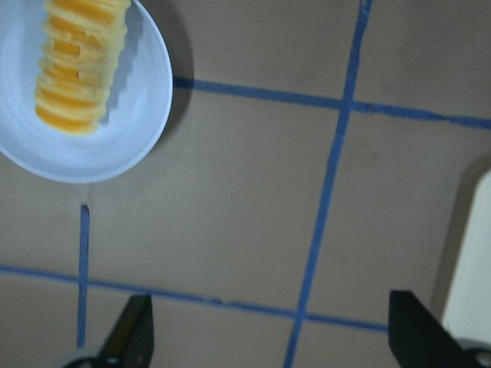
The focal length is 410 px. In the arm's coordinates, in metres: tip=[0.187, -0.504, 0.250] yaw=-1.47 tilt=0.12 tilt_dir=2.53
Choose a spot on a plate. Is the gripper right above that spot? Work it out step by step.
Plate: at (3, 38)
Going straight down, the gripper lands at: (270, 161)
Offset right in the picture ≈ -0.251 m
Offset up in the picture ≈ 0.125 m
Picture right, in the arm's axes = (cos(yaw), sin(yaw)) = (cos(-1.47), sin(-1.47)) = (0.101, -0.995)
Picture up, in the arm's axes = (-sin(yaw), cos(yaw)) = (0.995, 0.101)
Move = offset right × picture right + offset up × picture up = -0.251 × (0.101, -0.995) + 0.125 × (0.995, 0.101) = (0.099, 0.262) m
Goal = tip + move = (0.187, -0.504) + (0.099, 0.262) = (0.286, -0.242) m
Distance to move = √(0.099² + 0.262²) = 0.280 m
Lined up (within 0.02 m)? 0.280 ≥ 0.02, so no
